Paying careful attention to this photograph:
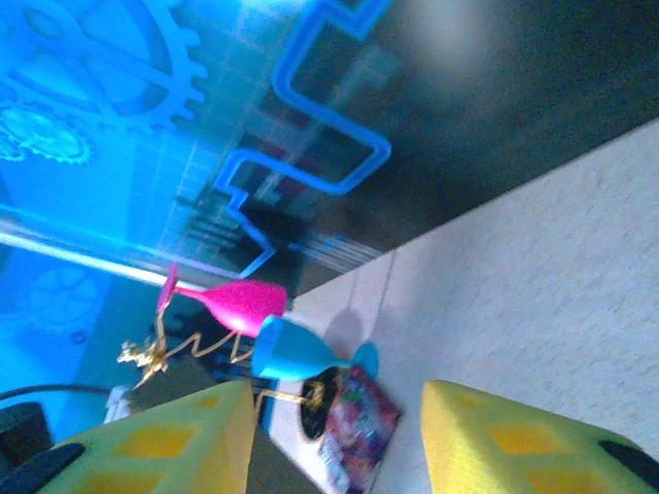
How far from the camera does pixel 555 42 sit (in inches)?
11.59

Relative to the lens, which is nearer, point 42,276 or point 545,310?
point 545,310

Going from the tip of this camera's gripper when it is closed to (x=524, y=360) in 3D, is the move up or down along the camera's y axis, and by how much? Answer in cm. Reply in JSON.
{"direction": "down", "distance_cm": 6.9}

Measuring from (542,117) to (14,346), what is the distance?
95.6 cm

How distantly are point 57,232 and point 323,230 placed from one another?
0.597m

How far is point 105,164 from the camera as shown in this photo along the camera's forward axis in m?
0.564

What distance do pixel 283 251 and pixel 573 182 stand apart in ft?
1.596

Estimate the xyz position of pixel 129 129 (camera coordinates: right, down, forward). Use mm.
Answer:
(-242, -147, 480)

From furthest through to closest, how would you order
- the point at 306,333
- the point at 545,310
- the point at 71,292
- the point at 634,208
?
the point at 71,292 → the point at 306,333 → the point at 545,310 → the point at 634,208

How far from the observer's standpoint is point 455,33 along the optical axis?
30.1 centimetres

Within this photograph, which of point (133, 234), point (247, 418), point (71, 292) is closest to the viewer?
point (247, 418)

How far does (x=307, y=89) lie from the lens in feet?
1.238

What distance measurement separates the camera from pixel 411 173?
46.6cm

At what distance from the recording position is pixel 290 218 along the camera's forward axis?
0.622 meters

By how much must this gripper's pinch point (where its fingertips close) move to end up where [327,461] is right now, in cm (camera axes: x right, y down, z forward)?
(-0.6, 26.0, 46.7)

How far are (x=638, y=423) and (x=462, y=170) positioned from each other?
0.277 meters

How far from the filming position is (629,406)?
0.291 meters

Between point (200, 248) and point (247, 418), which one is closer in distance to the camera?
point (247, 418)

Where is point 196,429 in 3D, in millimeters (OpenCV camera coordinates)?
(-23, 31, 69)

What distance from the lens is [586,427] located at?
0.068 m

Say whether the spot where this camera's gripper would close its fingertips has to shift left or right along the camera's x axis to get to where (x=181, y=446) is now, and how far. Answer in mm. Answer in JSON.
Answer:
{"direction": "left", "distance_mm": 28}

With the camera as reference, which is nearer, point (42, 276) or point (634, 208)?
point (634, 208)

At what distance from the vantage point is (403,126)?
0.401 meters

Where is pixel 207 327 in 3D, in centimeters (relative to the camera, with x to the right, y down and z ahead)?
(-29.3, 18.2, 95.4)

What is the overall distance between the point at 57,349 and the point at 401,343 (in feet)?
2.295

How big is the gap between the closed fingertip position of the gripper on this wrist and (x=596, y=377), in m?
0.315

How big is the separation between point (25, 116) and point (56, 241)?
429 mm
